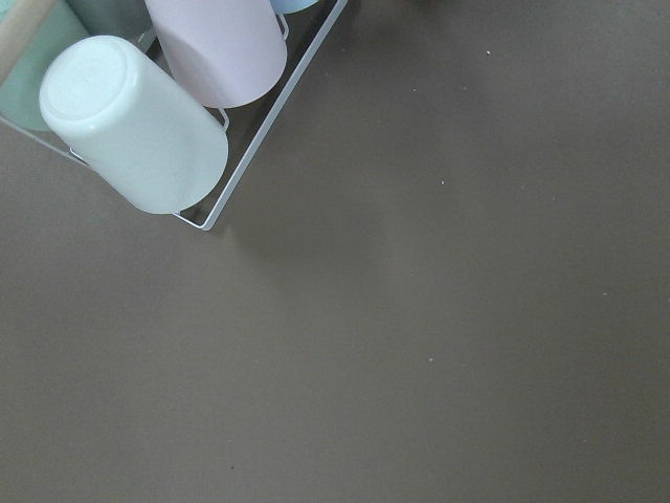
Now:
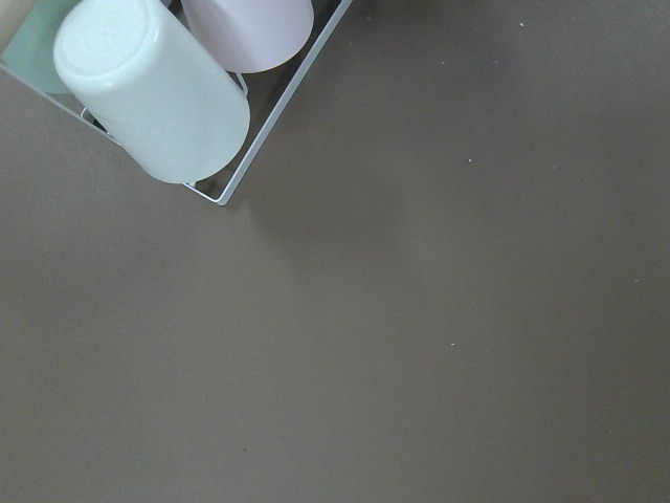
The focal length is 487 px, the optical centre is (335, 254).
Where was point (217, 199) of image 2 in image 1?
[201, 225]
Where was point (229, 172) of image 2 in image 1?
[213, 199]
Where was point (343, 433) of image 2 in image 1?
[328, 449]
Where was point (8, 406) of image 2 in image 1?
[3, 431]
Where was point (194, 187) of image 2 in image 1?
[179, 214]
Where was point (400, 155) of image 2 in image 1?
[376, 179]
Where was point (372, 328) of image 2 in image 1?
[353, 346]
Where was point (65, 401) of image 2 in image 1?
[58, 425]
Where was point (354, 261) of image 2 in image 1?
[334, 281]
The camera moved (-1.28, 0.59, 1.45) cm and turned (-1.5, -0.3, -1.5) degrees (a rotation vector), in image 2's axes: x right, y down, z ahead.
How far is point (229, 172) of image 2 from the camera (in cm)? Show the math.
Same point in image 1: (213, 199)
Lens distortion: small
Without the rotation = (213, 199) rotated by (1.5, 0.3, 1.5) degrees = (217, 183)
Parallax in x = 217 − 229 = -12 px
Pixels from centre = 217 − 335 = -118 px
Depth = (focal length × move right − pixels from centre × move ahead) / parallax = (487 × (-1.28) − (-118) × 1.45) / (-12) = (-623.36 − (-171.1)) / (-12) = -452.26 / (-12) = 37.7 cm
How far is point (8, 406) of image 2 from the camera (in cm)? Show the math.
Same point in image 1: (3, 431)
Lens distortion: small
Without the rotation = (3, 431) rotated by (1.5, 0.3, 1.5) degrees = (5, 408)
Parallax in x = 5 − 8 = -3 px, too small to triangulate
Estimated depth ≈ 36.8 cm
